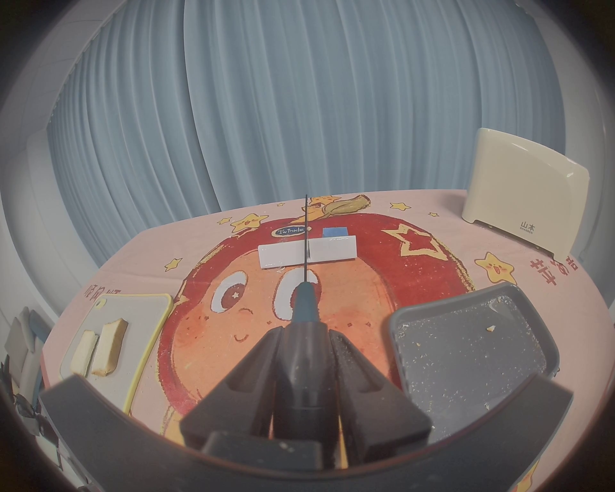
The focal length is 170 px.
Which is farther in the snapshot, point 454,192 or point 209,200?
point 209,200

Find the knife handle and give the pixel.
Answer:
(304, 307)

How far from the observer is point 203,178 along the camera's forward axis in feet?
2.730

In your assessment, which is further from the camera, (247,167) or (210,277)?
(247,167)

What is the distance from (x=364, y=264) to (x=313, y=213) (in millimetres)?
171

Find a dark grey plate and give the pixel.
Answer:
(468, 346)

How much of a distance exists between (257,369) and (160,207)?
1.481 m

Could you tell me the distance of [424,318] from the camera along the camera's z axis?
0.110 m

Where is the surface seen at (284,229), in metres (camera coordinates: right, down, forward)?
(-0.039, -0.030, 0.284)

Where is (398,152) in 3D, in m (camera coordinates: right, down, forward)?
(0.467, -0.480, 0.719)

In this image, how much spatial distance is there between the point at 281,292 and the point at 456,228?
0.912ft

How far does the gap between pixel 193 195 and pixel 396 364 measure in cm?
120.3

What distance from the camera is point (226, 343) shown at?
4.95 inches

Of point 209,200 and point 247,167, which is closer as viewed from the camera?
point 247,167

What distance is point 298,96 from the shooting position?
61.9 centimetres

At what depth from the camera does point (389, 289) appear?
0.492 feet

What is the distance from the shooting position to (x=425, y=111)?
0.581 m

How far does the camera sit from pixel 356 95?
1.917ft

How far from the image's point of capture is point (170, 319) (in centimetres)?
14.9
